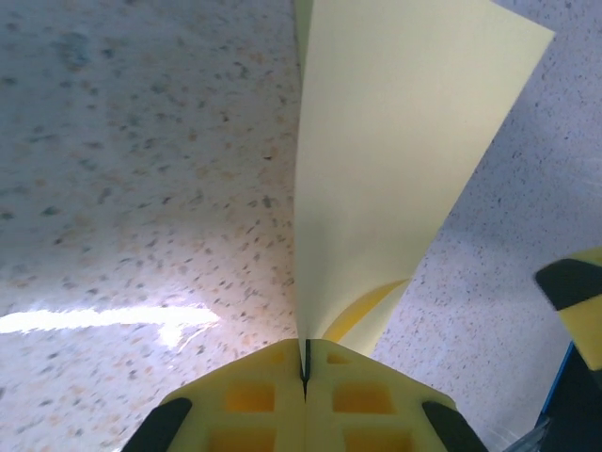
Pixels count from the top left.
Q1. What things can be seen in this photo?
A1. Paper, yellow gripper fingers, speckled surface

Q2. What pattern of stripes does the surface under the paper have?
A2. The surface isn't striped; it is speckled.

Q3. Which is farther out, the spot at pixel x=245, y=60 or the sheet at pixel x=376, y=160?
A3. The sheet at pixel x=376, y=160

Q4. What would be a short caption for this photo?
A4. Gripper fingers at a folded paper

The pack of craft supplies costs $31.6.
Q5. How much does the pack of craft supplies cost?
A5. The pack of craft supplies costs $31.6.

